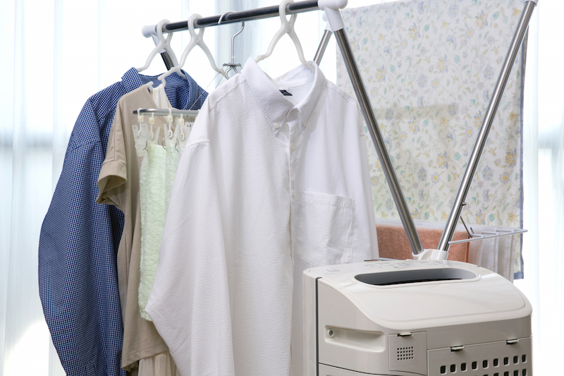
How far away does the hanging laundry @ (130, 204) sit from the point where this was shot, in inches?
Its depth is about 59.2 inches.
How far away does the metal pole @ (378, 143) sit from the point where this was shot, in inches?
Its depth is about 56.9 inches.
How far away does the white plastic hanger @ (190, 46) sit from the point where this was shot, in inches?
Its depth is about 63.3 inches.
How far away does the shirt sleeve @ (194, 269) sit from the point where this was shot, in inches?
Its depth is about 54.0 inches.
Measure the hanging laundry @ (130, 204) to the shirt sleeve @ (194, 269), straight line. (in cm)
It comes to 24.2 centimetres.
